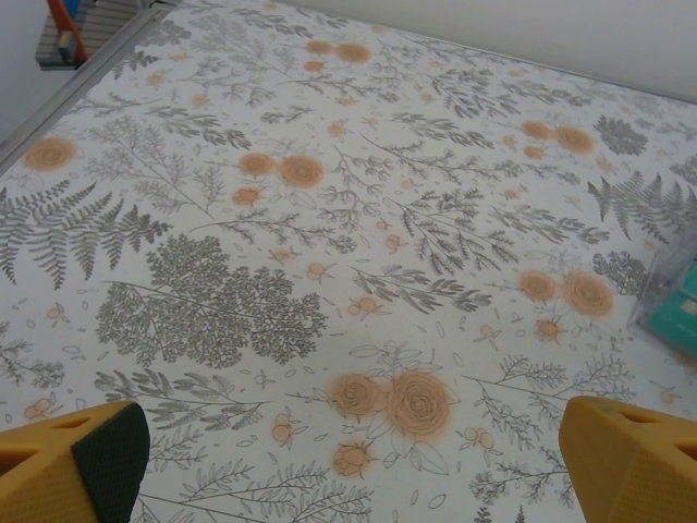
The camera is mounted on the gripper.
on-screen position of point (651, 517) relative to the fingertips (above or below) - below
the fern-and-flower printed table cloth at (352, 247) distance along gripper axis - 247 millimetres
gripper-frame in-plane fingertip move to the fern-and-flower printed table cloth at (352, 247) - right 2 millimetres, down 66 millimetres
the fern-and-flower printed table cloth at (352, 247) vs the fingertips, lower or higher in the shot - higher
